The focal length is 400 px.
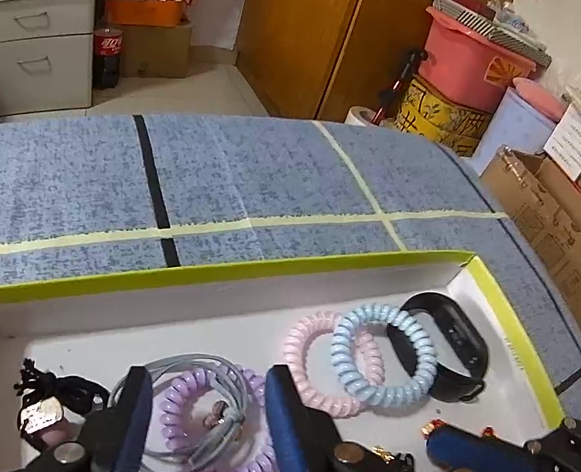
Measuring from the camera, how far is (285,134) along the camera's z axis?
31.6 centimetres

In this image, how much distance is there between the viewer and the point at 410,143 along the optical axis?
1.281 feet

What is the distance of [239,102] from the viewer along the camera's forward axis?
1.45 metres

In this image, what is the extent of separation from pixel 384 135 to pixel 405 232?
0.457 feet

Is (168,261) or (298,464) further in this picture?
(168,261)

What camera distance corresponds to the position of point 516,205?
2.167 feet

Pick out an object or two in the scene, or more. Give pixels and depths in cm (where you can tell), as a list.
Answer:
- small tag (48, 406): 10.8 cm
- white tray (508, 342): 21.2 cm
- grey hair tie (192, 362)
- purple coil band (177, 413)

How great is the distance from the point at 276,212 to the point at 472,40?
893 millimetres

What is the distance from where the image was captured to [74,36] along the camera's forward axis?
37.64 inches

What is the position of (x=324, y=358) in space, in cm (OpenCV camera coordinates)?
(1.8, 5.8, 18.4)

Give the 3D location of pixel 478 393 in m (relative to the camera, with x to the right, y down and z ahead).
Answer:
(0.107, 0.080, 0.187)

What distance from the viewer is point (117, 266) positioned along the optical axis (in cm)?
18.3

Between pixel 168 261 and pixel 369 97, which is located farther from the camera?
pixel 369 97

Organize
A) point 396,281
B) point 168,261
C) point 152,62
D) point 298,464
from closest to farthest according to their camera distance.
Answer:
point 298,464 → point 168,261 → point 396,281 → point 152,62

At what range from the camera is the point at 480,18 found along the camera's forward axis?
792mm

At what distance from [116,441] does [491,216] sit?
37.4cm

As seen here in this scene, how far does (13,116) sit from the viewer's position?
1.02 meters

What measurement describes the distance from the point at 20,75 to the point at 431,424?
1318 millimetres
